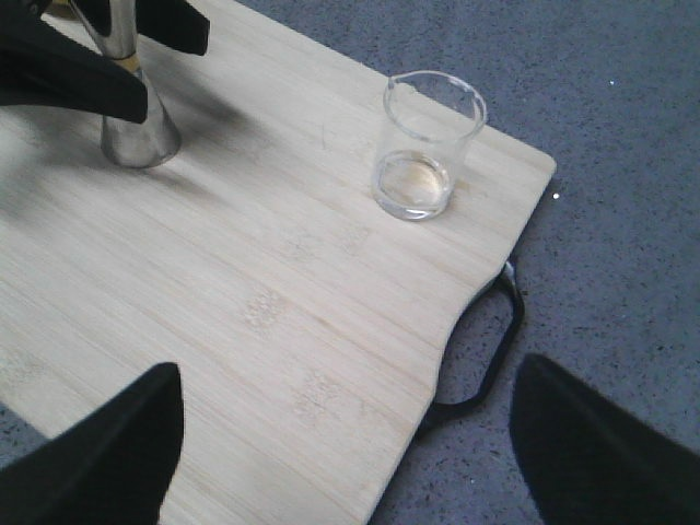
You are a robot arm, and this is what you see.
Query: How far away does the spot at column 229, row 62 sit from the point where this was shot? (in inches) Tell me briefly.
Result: Around 13.4 inches.
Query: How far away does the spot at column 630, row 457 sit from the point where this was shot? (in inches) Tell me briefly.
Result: Around 3.0 inches.
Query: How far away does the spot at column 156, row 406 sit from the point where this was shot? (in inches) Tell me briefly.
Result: Around 4.1 inches.
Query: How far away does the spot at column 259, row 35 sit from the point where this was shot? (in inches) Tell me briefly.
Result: Around 14.2 inches.
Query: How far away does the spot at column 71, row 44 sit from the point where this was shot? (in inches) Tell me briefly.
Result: Around 8.8 inches.
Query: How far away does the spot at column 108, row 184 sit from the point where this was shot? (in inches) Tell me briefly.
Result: Around 10.8 inches.
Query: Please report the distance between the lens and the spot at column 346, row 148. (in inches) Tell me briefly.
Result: Around 12.3 inches.
